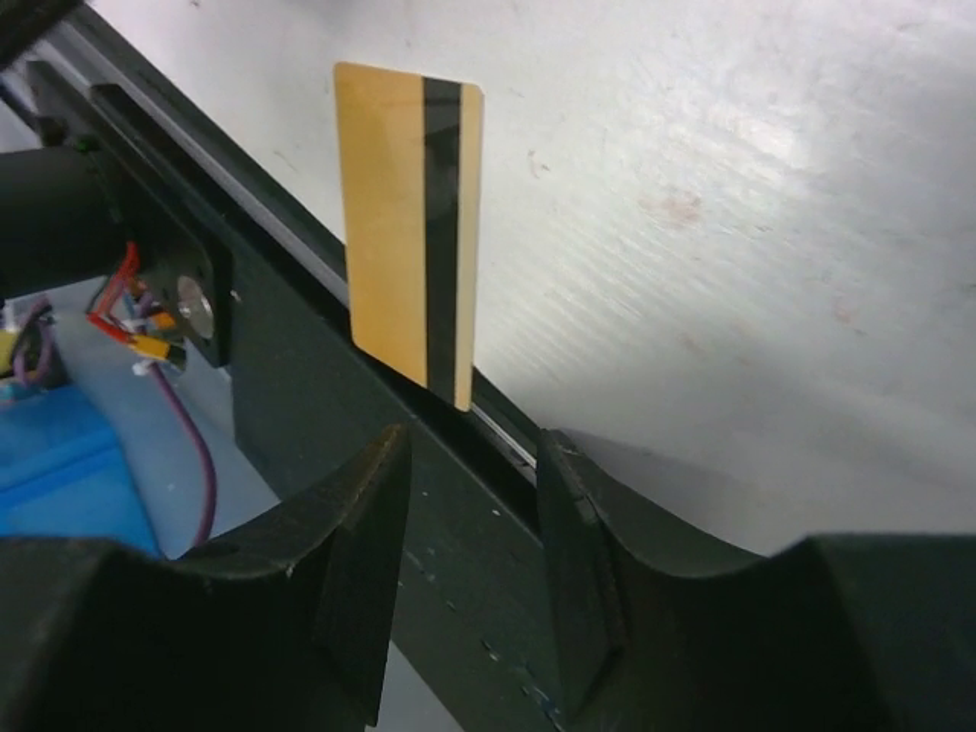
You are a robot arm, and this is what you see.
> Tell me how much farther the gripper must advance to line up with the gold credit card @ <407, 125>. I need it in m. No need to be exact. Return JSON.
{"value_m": 0.06}
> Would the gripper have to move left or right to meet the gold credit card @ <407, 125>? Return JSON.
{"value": "left"}
